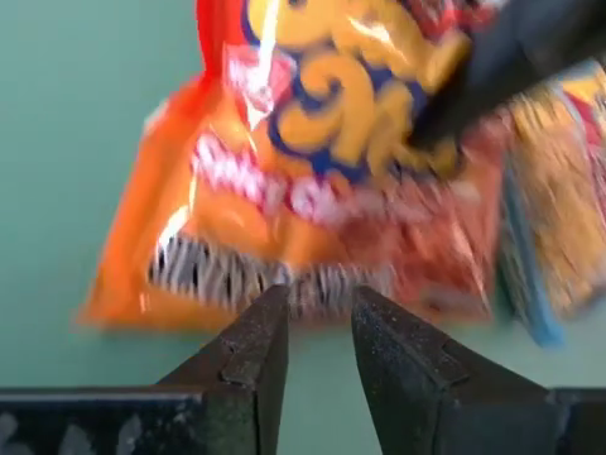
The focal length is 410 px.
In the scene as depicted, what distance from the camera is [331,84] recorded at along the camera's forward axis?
9.4cm

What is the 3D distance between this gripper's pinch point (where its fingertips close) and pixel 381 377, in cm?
3.1

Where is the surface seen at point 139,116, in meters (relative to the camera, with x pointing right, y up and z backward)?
(-0.051, 0.034, -0.125)

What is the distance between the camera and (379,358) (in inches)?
3.27

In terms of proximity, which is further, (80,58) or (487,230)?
(487,230)

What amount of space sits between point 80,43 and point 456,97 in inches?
4.36

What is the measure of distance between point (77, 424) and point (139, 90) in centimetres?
11.5

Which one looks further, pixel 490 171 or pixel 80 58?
pixel 490 171

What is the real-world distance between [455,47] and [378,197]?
0.141 ft

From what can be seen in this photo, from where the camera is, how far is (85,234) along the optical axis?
0.104m

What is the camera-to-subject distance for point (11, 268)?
93mm

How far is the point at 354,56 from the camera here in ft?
0.308

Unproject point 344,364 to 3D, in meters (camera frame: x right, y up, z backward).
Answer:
(0.014, -0.047, -0.141)

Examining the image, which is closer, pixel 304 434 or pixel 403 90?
pixel 403 90

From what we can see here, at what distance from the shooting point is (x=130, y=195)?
95 millimetres

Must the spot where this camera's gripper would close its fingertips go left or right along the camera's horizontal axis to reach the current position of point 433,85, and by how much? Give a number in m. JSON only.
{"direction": "right", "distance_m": 0.029}

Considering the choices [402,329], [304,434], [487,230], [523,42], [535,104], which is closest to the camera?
[402,329]

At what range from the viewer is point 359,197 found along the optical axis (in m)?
0.112

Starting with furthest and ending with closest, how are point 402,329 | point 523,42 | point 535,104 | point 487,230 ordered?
point 535,104
point 487,230
point 523,42
point 402,329

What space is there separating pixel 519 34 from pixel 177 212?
91 millimetres

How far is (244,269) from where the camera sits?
0.102m

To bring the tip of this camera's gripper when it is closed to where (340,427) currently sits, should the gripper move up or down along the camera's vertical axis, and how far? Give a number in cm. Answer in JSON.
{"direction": "down", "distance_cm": 4.5}

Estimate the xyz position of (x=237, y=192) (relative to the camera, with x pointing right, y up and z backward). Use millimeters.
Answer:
(-16, 8, -97)

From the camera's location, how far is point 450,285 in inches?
5.64

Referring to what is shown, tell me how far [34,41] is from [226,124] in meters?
0.067

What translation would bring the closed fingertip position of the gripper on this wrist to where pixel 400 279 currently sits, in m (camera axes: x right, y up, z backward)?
(0.026, 0.004, -0.020)

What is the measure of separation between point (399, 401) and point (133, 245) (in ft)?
0.218
